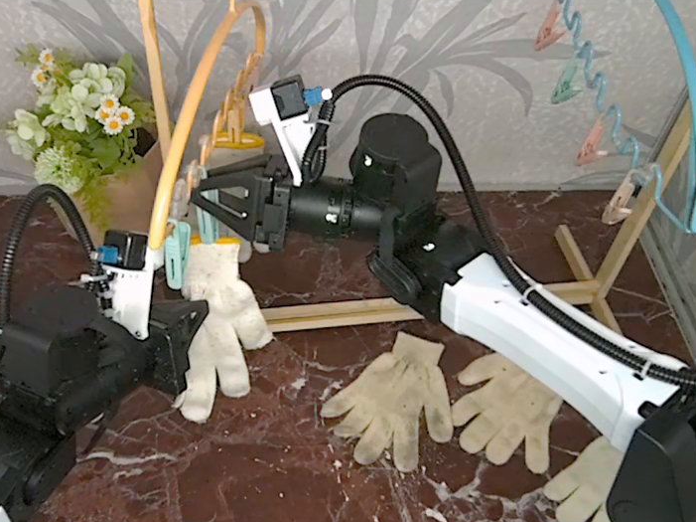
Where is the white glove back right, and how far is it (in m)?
(382, 407), 0.971 m
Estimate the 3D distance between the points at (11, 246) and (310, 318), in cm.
60.0
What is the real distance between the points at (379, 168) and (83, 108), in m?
0.430
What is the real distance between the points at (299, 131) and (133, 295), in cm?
20.5
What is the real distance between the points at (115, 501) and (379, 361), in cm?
39.4
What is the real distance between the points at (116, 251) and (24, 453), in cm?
18.1
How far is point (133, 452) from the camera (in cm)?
94.0
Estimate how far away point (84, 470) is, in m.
0.922
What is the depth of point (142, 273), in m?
0.636
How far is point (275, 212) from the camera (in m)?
0.638
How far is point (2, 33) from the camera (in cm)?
104.5
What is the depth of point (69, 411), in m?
0.578
